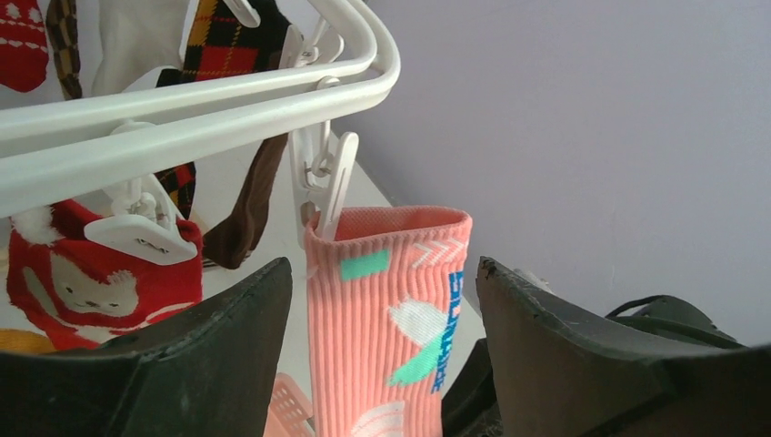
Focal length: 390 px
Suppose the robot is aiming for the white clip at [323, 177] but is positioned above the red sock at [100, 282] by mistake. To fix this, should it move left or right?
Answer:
Right.
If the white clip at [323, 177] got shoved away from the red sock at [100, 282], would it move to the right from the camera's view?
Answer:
Yes.
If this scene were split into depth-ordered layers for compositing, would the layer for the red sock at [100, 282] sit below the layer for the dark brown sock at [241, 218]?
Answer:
No.
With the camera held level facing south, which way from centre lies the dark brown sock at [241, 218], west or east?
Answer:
East.
